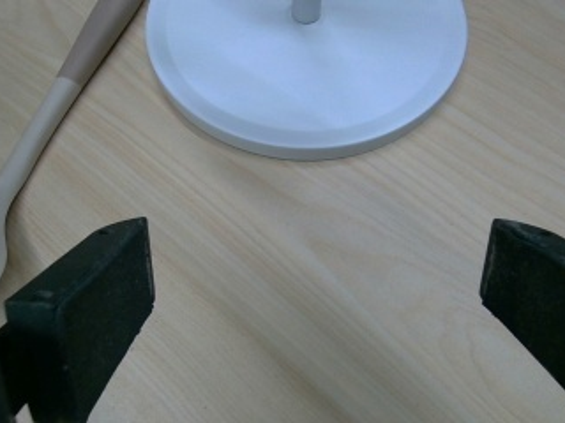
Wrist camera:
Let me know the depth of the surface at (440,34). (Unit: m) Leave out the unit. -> 0.24
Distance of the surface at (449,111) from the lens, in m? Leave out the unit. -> 0.23
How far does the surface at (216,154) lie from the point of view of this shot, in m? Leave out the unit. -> 0.22
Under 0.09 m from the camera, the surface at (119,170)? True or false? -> false
